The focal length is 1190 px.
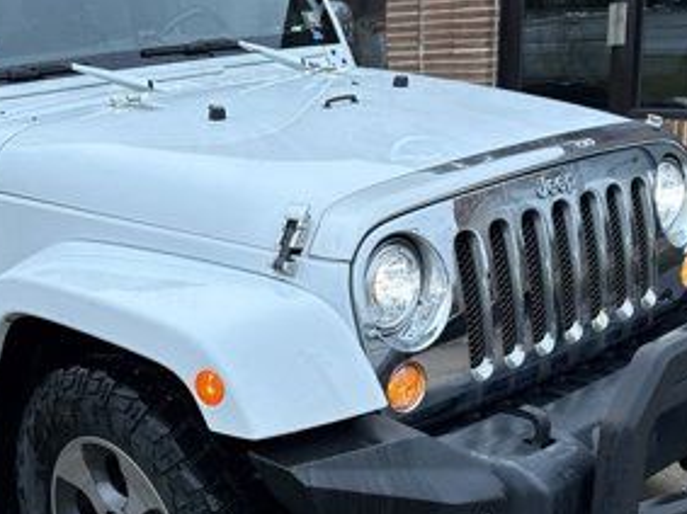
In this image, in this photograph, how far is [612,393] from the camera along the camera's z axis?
2.41m

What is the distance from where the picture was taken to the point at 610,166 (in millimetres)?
2930

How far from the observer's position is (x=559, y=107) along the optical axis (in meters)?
3.25

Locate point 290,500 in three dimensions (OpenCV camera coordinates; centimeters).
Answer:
(-10, 46, 223)

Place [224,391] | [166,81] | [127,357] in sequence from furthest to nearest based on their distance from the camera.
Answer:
1. [166,81]
2. [127,357]
3. [224,391]

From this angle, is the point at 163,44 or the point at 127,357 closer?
the point at 127,357

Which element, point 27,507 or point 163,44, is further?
point 163,44

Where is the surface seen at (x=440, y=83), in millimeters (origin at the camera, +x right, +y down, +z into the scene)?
(286, -519, 3733)

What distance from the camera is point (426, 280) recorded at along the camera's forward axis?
2448 mm

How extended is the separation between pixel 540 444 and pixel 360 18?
7.95 meters

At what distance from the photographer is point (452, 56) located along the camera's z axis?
9.19 m

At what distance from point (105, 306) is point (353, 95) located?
1.18 m

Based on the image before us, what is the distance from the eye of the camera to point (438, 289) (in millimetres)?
2449

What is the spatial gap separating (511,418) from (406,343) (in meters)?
0.29

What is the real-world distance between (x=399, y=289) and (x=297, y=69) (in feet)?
5.27

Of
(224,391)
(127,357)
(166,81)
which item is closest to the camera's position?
(224,391)

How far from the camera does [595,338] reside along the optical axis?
2832 mm

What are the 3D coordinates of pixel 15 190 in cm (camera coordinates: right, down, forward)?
(-82, -17, 293)

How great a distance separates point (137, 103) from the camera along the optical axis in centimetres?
324

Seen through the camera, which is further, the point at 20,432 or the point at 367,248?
the point at 20,432

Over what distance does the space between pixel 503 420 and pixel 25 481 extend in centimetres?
118

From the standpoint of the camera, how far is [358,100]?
3.30 metres

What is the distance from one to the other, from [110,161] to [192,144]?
0.20 meters
